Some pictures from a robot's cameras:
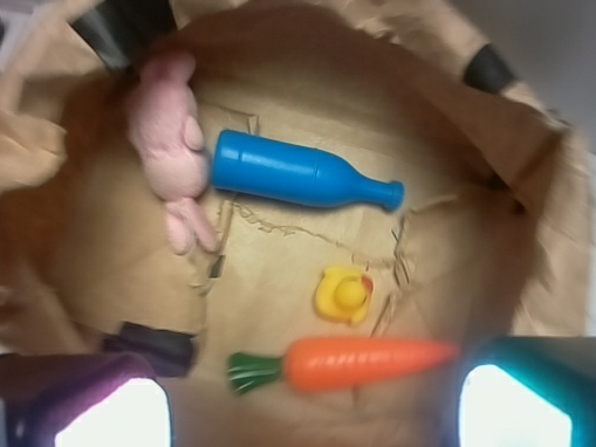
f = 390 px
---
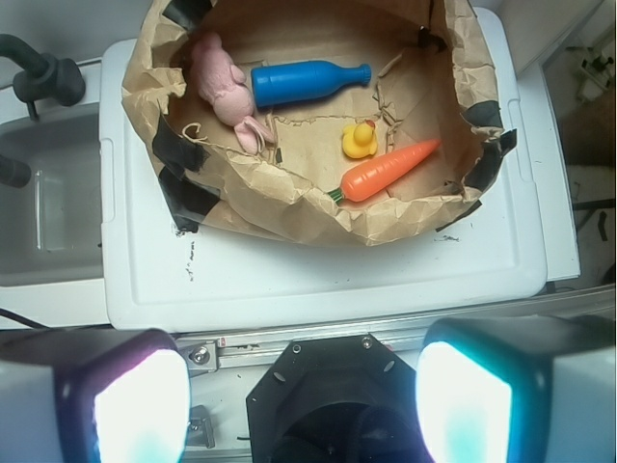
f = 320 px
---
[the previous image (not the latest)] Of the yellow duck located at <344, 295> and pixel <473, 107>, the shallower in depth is pixel <473, 107>.
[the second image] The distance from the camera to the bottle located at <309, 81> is 0.279 meters.
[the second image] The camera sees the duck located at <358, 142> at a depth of 0.284 meters.
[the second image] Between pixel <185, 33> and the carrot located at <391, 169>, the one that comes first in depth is pixel <185, 33>.
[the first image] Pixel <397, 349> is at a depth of 0.209 meters.
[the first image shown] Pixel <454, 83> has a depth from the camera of 0.172 meters.
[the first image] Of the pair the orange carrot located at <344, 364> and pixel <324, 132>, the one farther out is pixel <324, 132>.
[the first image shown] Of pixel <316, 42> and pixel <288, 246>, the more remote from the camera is pixel <288, 246>.
